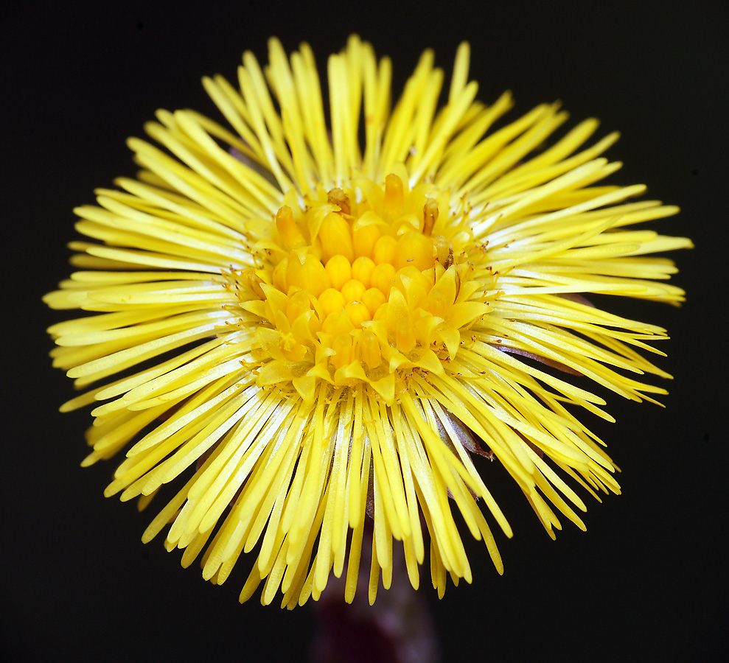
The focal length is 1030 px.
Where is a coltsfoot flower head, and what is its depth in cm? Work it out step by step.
Position in the image: (355, 319)
Endpoints: (77, 385), (687, 244)
Span in pixels = √((687 - 77)² + (385 - 244)²) = 626 px
True span ≈ 2.4 cm
Depth = focal length × true span / span in pixels = 1030 × 2.4 / 626 = 3.9 cm
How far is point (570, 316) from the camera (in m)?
0.039
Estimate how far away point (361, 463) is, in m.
0.037
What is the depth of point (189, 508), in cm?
3.6
